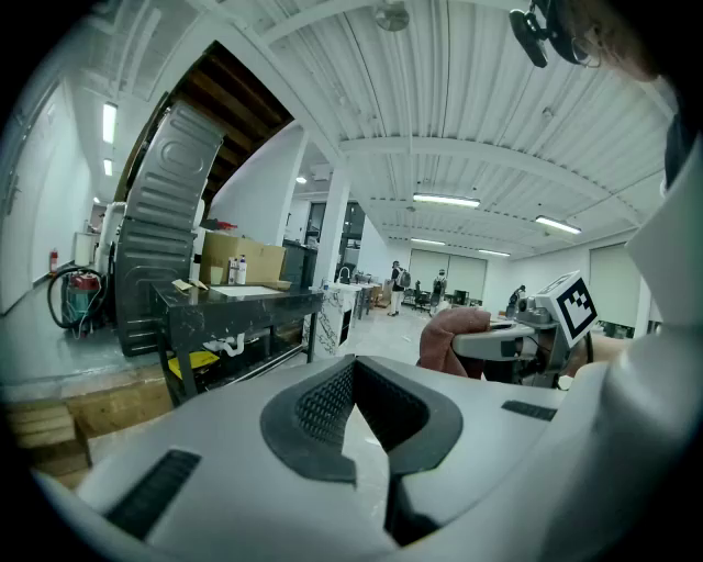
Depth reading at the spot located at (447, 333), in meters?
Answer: About 0.20 m
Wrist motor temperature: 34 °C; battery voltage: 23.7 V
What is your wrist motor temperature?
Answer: Your wrist motor temperature is 34 °C.
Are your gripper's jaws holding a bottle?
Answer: No, they're empty.
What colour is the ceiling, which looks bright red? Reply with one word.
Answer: White
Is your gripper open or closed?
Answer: Your gripper is partly open, with a gap between its jaws.
